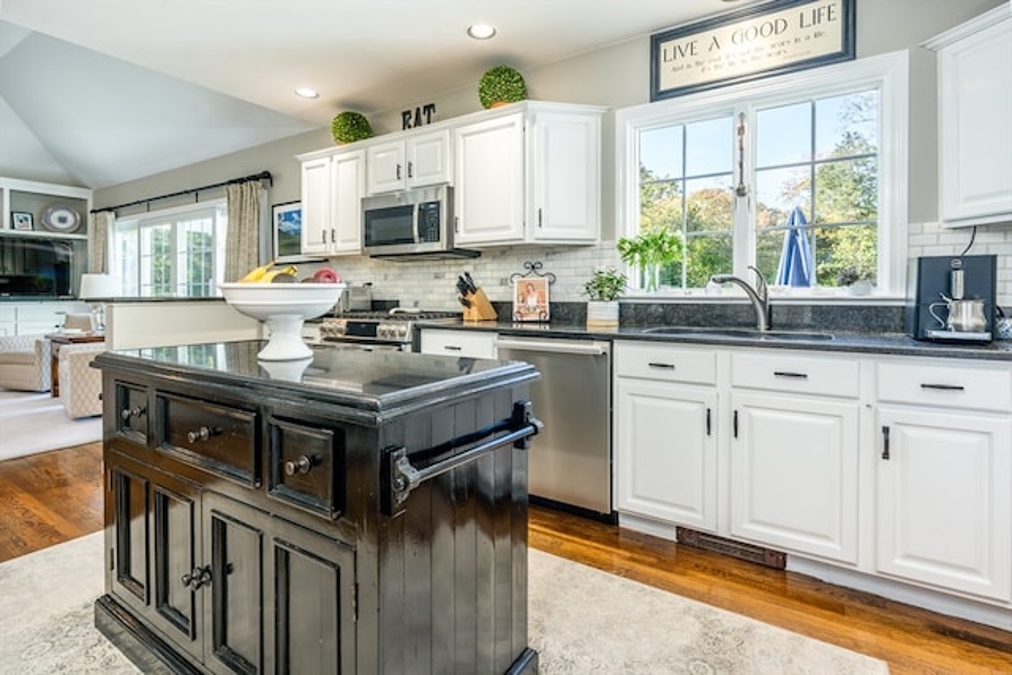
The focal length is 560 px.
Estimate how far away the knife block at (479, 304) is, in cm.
371.1
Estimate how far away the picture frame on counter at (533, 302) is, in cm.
357.0
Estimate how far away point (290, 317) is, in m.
1.536
